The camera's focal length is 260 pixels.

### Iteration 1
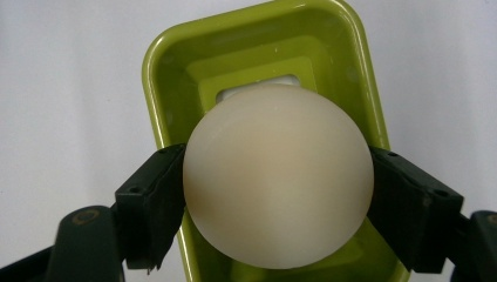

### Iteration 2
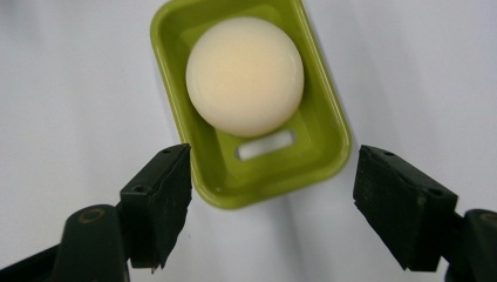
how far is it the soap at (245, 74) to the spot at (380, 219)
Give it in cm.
Around 9.1 cm, point to point.
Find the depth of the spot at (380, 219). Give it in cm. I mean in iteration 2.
Its depth is about 8.3 cm.
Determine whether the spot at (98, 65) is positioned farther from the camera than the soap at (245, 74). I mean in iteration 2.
Yes
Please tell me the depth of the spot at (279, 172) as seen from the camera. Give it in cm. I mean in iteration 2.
Maybe 15.6 cm.
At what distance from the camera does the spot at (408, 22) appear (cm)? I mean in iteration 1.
Roughly 13.4 cm.
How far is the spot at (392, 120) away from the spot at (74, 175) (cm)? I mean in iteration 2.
Around 22.9 cm, point to point.
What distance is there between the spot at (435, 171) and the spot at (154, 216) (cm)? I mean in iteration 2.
18.5 cm or so.
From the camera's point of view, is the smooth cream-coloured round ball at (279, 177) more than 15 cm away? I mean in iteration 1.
No
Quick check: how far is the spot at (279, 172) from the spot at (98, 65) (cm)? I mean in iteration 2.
Approximately 15.6 cm.
